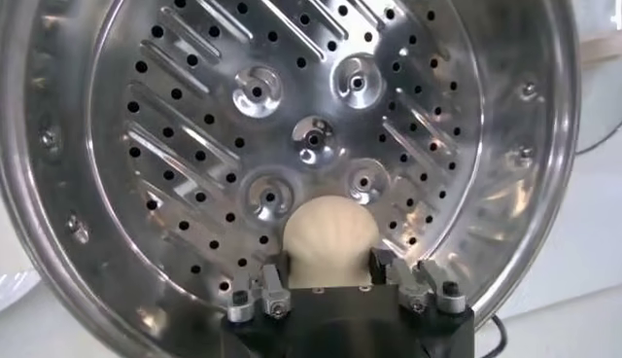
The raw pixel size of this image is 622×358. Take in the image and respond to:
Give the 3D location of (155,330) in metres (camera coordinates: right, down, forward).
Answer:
(-0.086, 0.079, 0.173)

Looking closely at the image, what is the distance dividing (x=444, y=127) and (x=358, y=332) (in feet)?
0.60

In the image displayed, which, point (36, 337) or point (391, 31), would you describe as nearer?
point (391, 31)

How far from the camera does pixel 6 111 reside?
12.8 centimetres

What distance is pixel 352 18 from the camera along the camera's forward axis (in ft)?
0.72

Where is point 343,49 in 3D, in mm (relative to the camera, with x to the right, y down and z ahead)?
(21, -94, 221)

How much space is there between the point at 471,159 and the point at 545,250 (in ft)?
1.16

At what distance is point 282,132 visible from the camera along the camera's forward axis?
0.735ft

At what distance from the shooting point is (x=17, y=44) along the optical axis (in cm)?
12.7

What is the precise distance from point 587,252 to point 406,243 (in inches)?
17.88

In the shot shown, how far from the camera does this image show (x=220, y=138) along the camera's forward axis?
214 millimetres

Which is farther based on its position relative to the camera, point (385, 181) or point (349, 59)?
point (385, 181)

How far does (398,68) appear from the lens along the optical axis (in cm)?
23.6

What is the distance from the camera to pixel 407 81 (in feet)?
0.78

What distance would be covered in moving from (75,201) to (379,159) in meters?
0.20

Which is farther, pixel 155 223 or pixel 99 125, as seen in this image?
pixel 155 223

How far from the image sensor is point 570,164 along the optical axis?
202mm
